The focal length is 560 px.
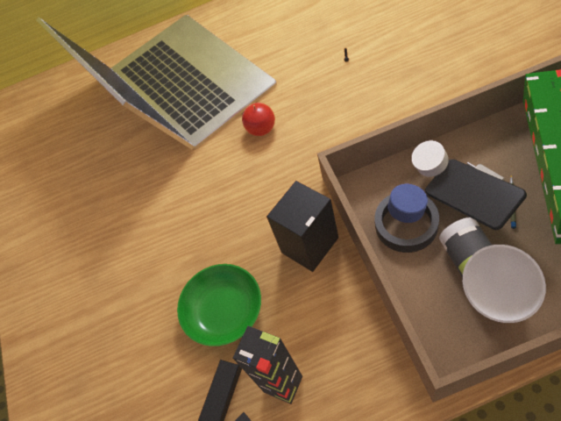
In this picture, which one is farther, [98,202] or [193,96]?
[193,96]

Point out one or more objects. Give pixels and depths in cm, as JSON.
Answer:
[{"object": "cap", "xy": [429, 159], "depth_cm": 87.3}, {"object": "bowl", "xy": [504, 283], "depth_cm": 74.1}]

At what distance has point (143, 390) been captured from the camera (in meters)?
0.83

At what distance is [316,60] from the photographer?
3.639ft

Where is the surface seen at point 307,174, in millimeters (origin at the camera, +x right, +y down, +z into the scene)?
(47, -62, 975)

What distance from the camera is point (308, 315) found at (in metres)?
0.84

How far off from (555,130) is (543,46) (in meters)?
0.30

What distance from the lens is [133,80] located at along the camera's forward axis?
1160 millimetres

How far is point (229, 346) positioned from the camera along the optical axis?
0.84 m

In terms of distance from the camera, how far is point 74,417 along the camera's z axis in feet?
2.73

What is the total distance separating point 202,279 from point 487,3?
77.2cm

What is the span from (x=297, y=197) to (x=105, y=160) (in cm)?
45.8

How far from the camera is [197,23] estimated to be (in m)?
1.22

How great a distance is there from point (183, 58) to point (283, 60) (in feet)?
0.70

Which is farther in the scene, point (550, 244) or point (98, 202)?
point (98, 202)

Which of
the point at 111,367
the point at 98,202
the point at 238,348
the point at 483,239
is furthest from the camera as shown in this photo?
the point at 98,202

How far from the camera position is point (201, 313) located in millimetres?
874

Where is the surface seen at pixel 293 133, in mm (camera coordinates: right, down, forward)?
(23, -141, 1027)
